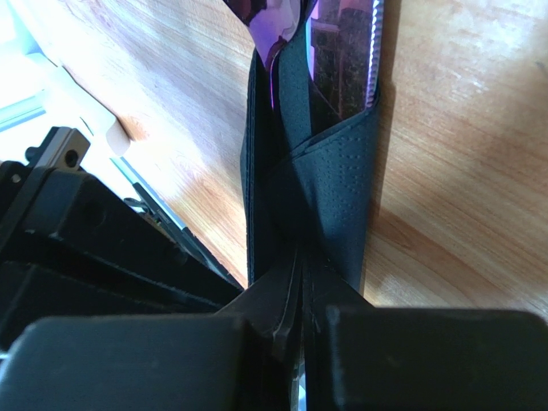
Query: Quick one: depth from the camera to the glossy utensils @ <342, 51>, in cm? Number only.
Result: 7.2
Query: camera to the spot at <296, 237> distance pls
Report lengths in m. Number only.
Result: 0.133
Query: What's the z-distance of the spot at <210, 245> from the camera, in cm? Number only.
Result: 39.5
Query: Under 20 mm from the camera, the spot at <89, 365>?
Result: no
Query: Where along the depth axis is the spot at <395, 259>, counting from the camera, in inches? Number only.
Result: 4.2
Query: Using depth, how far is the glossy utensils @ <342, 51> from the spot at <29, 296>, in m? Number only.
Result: 0.094
